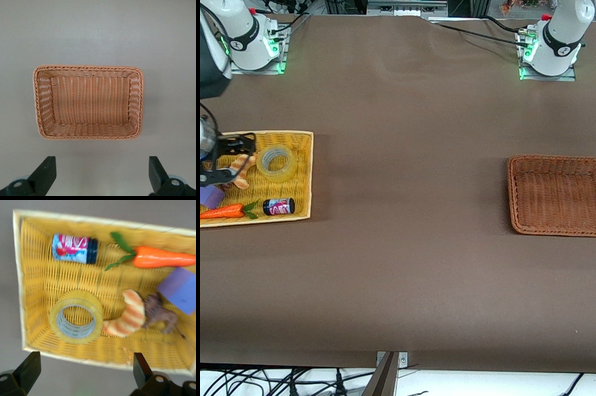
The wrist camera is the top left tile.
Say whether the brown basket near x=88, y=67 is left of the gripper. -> Yep
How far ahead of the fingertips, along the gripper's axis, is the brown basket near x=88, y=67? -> 33.4 cm.
